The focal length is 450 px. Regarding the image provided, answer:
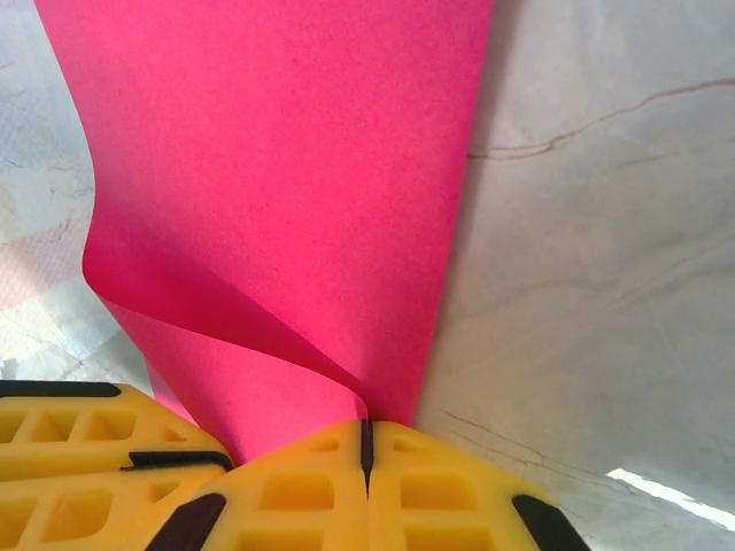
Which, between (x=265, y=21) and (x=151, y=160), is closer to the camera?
(x=265, y=21)

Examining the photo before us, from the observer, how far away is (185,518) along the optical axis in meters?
0.058

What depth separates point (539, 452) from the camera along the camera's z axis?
0.077 m

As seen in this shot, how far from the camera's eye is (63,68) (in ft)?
0.324

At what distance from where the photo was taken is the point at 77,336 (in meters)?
0.176

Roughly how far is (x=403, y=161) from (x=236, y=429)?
0.089 metres

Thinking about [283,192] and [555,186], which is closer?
[555,186]

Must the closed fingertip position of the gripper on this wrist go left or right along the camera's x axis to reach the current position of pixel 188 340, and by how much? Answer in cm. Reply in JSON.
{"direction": "left", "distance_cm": 4.8}

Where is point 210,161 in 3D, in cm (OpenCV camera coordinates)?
(-2.9, -2.2, 8.6)

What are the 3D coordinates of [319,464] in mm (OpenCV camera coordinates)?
(-7, 30, 72)

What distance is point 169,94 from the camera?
8.3 centimetres

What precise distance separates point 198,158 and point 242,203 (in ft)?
0.042

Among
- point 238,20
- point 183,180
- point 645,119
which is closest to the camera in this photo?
point 645,119

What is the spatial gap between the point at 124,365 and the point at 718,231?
0.173 meters

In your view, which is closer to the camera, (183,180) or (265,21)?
(265,21)

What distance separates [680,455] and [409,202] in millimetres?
52

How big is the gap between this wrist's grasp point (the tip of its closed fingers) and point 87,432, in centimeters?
6.7

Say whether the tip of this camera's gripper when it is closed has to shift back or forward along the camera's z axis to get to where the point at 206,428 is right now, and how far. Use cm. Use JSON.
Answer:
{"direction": "forward", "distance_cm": 3.2}

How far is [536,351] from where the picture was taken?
0.068 metres

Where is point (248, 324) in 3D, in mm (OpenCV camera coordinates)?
(-26, 11, 104)

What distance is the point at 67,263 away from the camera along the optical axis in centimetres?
14.8

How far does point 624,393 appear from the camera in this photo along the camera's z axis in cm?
6.3

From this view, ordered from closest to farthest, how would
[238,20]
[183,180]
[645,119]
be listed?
[645,119] → [238,20] → [183,180]

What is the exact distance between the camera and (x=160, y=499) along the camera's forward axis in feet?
0.310

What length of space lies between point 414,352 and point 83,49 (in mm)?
90

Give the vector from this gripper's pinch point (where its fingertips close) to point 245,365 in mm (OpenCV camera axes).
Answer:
(-30, -13, 18)
